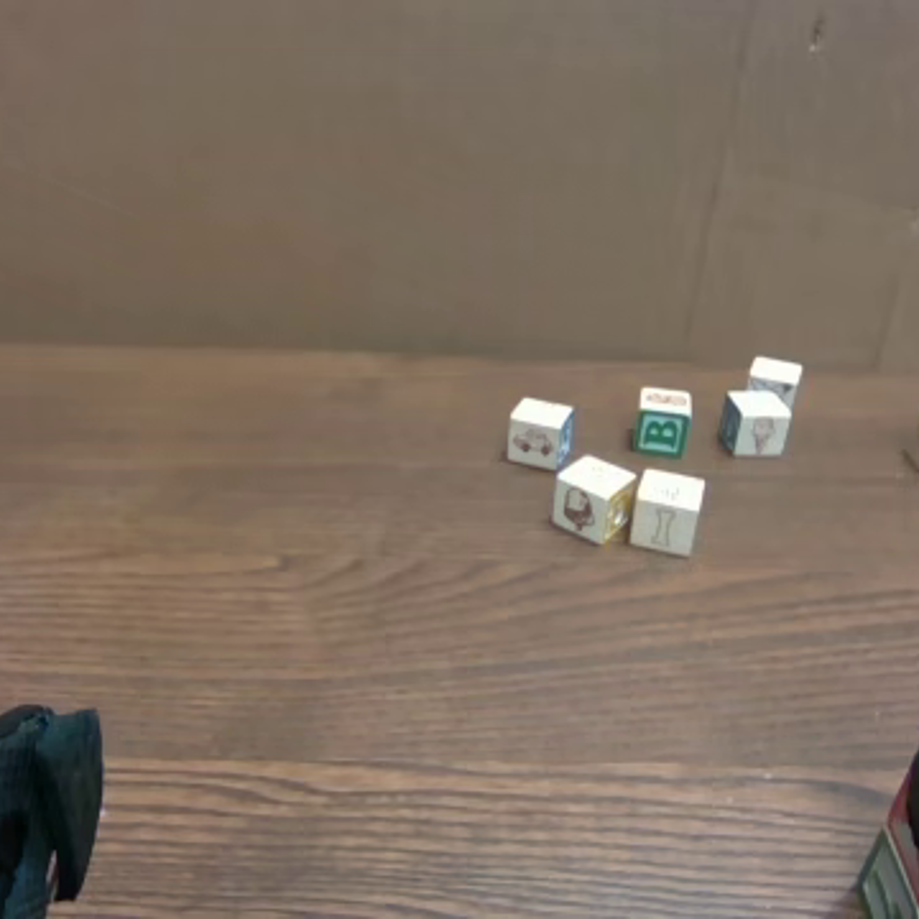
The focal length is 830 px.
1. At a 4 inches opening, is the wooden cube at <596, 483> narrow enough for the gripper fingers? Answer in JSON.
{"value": true}
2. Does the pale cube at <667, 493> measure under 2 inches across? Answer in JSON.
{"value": true}
